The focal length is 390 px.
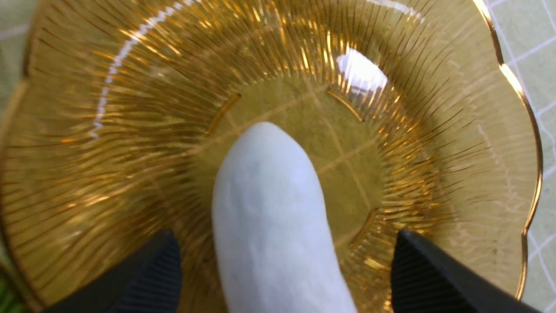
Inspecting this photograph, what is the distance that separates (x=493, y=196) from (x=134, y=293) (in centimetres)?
21.4

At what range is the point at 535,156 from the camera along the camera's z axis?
226 millimetres

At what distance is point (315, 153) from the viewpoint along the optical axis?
21.3 cm

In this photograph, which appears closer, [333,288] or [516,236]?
[333,288]

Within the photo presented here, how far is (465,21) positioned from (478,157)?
0.079 meters

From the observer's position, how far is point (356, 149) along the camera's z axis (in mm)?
220

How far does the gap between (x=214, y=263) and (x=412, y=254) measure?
0.381 ft

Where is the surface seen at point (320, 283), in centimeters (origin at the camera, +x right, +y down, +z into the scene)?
(1.7, 4.9, 15.8)

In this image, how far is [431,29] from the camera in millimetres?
225

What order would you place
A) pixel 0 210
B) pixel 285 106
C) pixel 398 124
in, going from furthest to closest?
1. pixel 398 124
2. pixel 285 106
3. pixel 0 210

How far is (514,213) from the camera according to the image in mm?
227

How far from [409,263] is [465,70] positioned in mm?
165

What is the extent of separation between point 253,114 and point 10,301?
0.444ft

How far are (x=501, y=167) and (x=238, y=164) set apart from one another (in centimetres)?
16.2

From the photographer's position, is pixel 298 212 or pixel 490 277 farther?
pixel 490 277

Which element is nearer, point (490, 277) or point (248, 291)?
point (248, 291)

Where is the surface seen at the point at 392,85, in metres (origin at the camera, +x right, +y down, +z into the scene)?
(0.066, -0.044, 0.229)

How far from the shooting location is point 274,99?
0.207m

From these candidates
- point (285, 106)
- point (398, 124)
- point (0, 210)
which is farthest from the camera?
point (398, 124)

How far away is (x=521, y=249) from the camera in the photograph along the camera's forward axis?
221 millimetres

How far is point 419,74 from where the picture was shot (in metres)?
0.231

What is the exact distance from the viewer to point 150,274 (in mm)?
92

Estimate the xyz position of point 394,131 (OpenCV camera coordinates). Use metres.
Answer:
(0.067, -0.017, 0.228)
